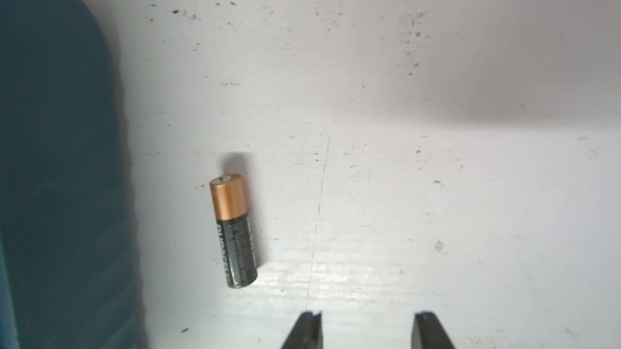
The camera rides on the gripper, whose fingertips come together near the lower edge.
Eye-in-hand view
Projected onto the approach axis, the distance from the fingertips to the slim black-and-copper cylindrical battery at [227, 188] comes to 2.4 inches.
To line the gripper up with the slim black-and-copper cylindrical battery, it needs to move 2.3 inches left.
